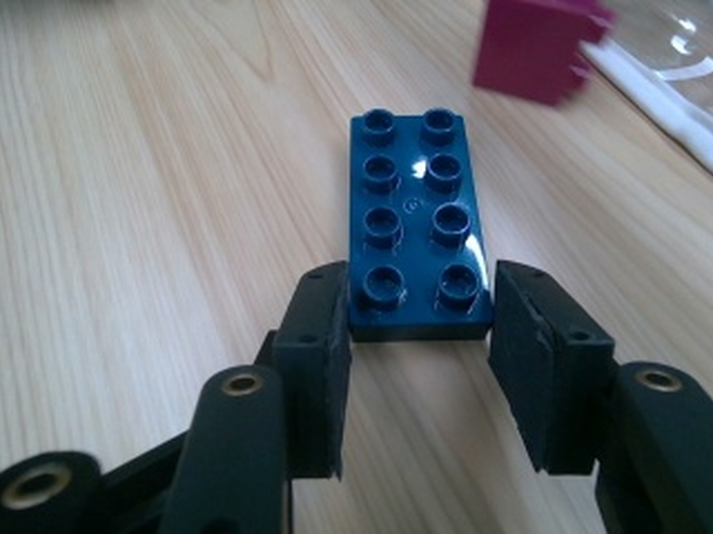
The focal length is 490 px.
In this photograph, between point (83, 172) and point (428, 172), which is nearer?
point (428, 172)

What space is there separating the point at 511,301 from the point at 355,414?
1.71 inches

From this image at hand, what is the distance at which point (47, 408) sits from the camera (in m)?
0.11

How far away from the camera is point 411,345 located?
0.339 ft

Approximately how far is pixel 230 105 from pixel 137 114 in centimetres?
2.9

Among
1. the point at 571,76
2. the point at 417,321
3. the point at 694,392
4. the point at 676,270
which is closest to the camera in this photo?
the point at 694,392

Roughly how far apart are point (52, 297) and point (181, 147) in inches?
2.11

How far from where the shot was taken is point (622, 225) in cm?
12.4

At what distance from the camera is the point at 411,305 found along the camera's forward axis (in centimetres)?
9.3

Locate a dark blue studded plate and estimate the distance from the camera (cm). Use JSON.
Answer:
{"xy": [413, 210], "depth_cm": 10.5}

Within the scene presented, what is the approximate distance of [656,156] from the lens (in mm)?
135

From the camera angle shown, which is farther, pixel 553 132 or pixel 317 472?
pixel 553 132

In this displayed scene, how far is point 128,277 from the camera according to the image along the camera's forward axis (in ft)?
0.41

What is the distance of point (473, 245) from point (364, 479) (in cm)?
5.2

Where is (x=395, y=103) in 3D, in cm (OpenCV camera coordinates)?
(1.2, -5.1, 15.1)

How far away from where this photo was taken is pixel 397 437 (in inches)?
3.97

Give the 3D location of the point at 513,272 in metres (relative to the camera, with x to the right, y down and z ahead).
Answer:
(0.028, 0.001, 0.085)

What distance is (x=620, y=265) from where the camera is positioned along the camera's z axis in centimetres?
11.8
